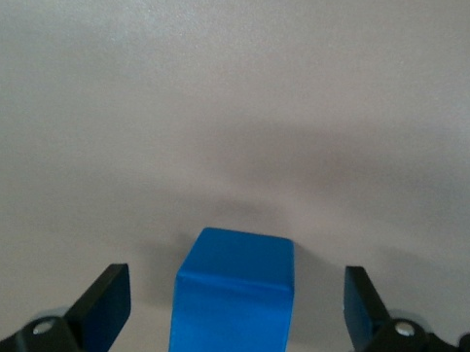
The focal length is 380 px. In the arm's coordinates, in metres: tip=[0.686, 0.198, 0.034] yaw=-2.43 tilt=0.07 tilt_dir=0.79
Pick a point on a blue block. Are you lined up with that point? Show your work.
Blue block: pixel (235, 283)
Where the gripper would land: (241, 276)
Error right in the image ≈ 0.000 m
Error up in the image ≈ 0.004 m
Image right, in the arm's axes = (cos(yaw), sin(yaw)) = (cos(-2.43), sin(-2.43)) = (-0.757, -0.653)
Image up, in the arm's axes = (-sin(yaw), cos(yaw)) = (0.653, -0.757)
Move = error right · image right + error up · image up = 0.000 · (-0.757, -0.653) + 0.004 · (0.653, -0.757) = (0.003, -0.003) m
New position = tip + move = (0.686, 0.198) + (0.003, -0.003) = (0.689, 0.195) m
Length of the move = √(0.003² + (-0.003)²) = 0.004 m
Lined up (within 0.02 m)? 0.004 < 0.02, so yes
